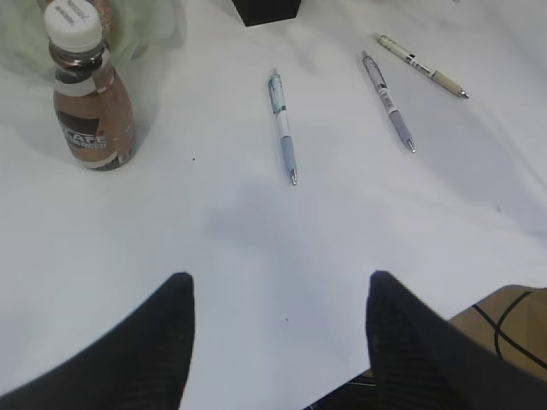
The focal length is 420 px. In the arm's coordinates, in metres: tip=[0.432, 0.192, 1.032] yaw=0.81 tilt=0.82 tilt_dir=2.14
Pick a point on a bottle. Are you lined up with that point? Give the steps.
Bottle: pixel (91, 102)
Going straight down, the gripper lands at: (200, 351)
Offset right in the image ≈ -0.100 m
Offset up in the image ≈ 0.163 m
Image right, in the arm's axes = (cos(yaw), sin(yaw)) = (cos(0.81), sin(0.81)) = (0.689, 0.724)
Image up, in the arm's axes = (-sin(yaw), cos(yaw)) = (-0.724, 0.689)
Move = offset right · image right + offset up · image up = -0.100 · (0.689, 0.724) + 0.163 · (-0.724, 0.689) = (-0.187, 0.040) m
Goal = tip + move = (0.432, 0.192) + (-0.187, 0.040) = (0.245, 0.232) m
Length of the move = √((-0.187)² + 0.040²) = 0.191 m
Lined up (within 0.02 m)? 0.191 ≥ 0.02, so no
